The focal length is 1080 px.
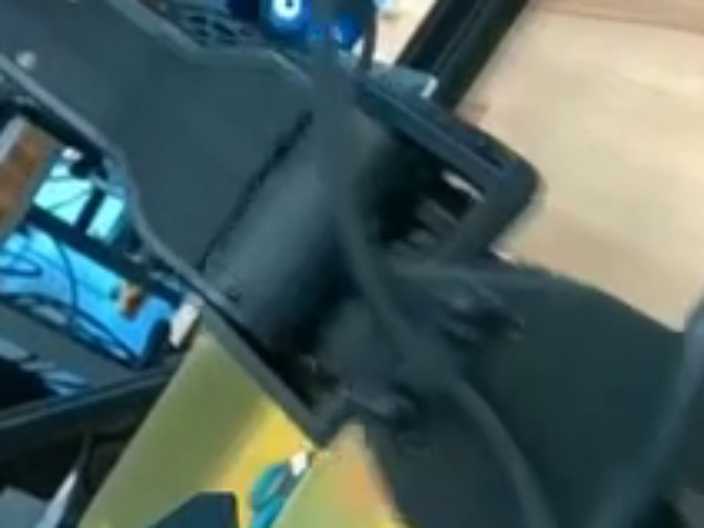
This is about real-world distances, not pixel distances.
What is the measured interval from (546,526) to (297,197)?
0.378 feet

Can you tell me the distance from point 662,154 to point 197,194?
0.32 meters

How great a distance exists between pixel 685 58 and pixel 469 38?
17.8 centimetres

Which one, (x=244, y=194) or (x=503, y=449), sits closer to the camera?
(x=503, y=449)

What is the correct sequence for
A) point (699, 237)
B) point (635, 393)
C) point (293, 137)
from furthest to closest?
1. point (699, 237)
2. point (293, 137)
3. point (635, 393)

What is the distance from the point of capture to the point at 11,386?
75.06 inches

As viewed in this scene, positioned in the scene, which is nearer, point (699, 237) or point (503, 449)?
point (503, 449)

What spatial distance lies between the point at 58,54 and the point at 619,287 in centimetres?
30.1

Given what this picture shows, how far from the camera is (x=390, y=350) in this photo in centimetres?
20.2

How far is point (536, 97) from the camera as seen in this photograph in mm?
645

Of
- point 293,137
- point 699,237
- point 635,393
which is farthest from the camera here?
point 699,237

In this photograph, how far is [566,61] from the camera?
0.64m

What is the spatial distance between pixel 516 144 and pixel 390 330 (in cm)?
45.3

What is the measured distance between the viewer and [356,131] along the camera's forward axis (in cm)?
27.2

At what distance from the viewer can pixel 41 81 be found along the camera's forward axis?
1.008ft

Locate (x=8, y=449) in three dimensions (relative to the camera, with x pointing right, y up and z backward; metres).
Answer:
(-0.210, -0.114, -0.654)

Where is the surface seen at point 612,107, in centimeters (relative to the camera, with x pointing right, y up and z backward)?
(13.9, 8.2, -58.6)

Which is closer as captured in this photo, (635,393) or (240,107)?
(635,393)

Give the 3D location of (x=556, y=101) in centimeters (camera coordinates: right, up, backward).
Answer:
(11.7, 9.2, -62.8)

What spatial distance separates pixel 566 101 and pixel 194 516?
0.55 metres

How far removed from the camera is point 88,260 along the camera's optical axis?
9.790 feet

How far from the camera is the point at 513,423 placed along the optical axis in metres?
0.19

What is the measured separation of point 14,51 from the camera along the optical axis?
31.1 cm
